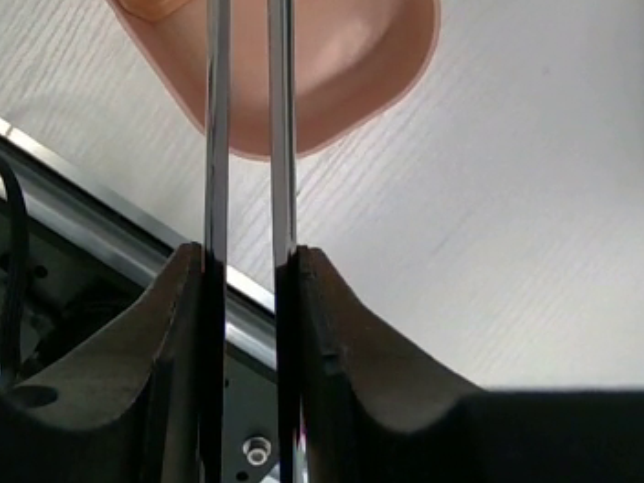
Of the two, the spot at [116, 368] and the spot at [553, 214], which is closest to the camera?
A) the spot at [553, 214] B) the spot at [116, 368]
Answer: B
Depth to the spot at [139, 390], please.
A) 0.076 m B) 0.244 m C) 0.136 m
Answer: A
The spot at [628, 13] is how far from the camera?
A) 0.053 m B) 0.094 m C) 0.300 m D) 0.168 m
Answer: C
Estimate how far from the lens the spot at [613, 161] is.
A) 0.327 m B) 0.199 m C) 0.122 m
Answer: A
